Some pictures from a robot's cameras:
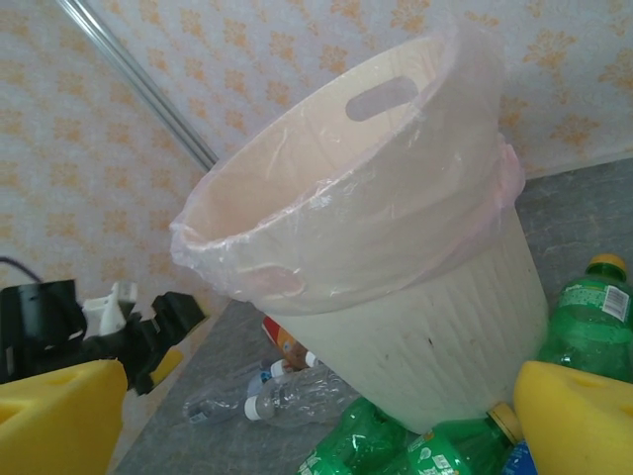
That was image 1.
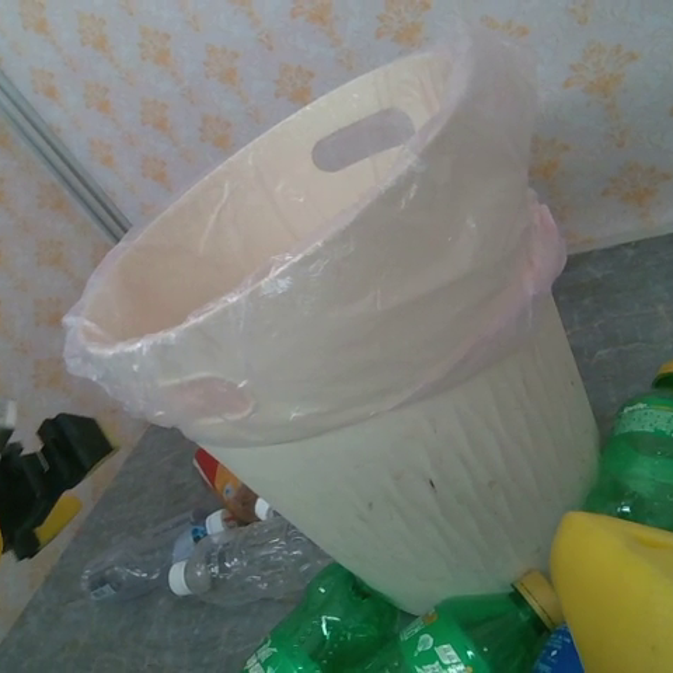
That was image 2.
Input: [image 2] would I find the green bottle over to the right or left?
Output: right
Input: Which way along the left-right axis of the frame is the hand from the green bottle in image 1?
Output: left
